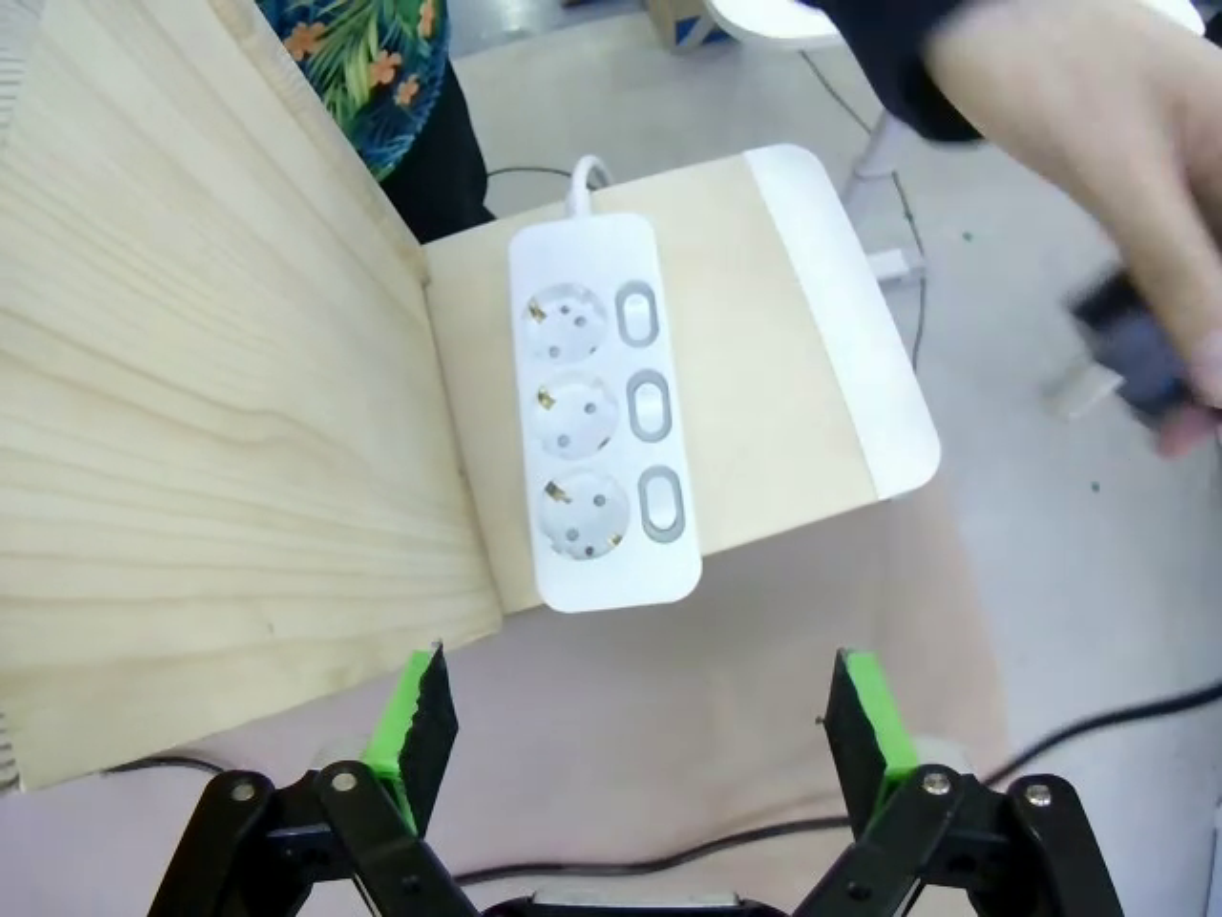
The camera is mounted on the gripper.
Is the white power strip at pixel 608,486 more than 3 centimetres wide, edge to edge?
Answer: Yes
